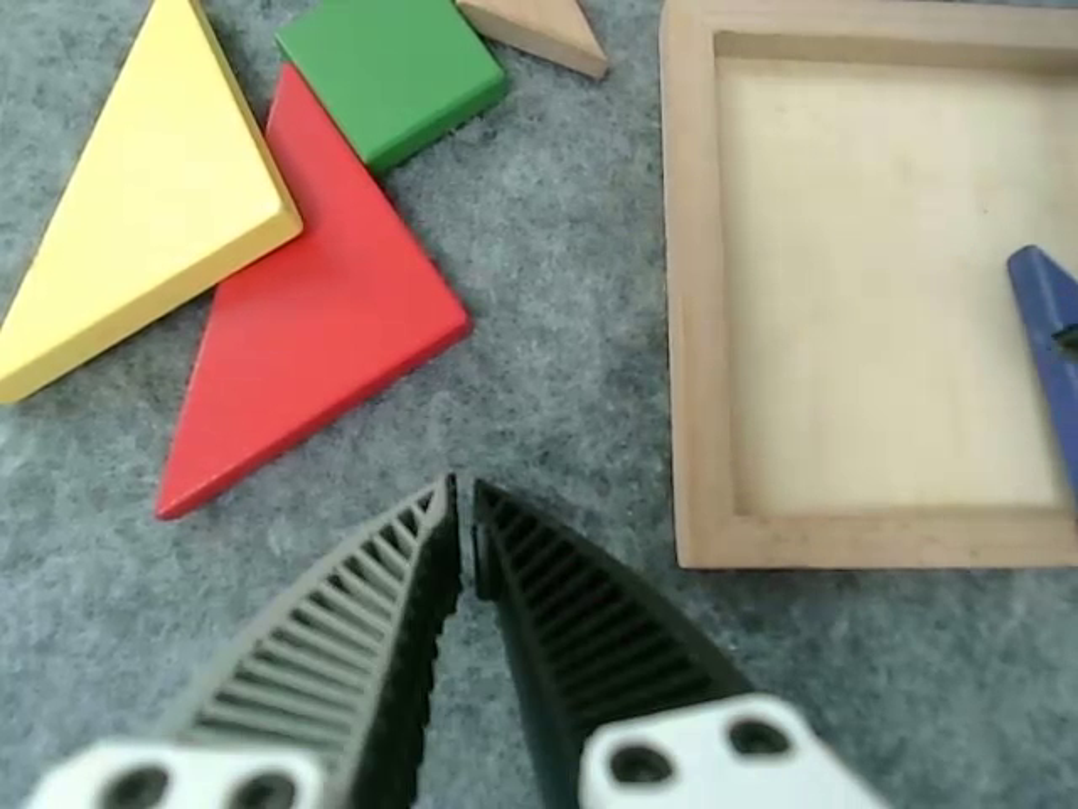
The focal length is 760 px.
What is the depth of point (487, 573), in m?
0.121
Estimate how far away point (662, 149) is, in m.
0.165
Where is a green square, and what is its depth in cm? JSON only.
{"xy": [388, 68], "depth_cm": 15.6}
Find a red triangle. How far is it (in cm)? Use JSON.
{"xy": [312, 319], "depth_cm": 14.6}
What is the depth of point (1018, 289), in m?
0.163
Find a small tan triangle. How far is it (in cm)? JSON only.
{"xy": [541, 32], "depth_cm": 16.6}
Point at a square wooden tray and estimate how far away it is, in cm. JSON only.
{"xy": [841, 289], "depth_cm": 16.2}
